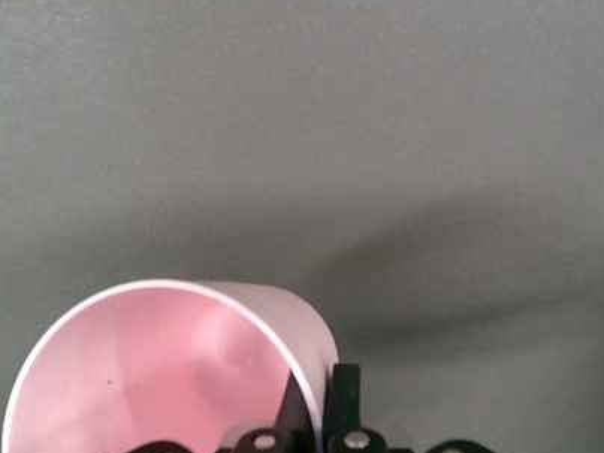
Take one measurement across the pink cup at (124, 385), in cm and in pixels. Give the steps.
Actual size ≈ 8.6 cm
Edge pixels: (8, 405), (335, 351)
Size in the image = √((335 − 8)² + (405 − 351)²) = 331 px
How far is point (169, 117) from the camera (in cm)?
23.7
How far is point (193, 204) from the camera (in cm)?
24.6
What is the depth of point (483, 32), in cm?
22.8
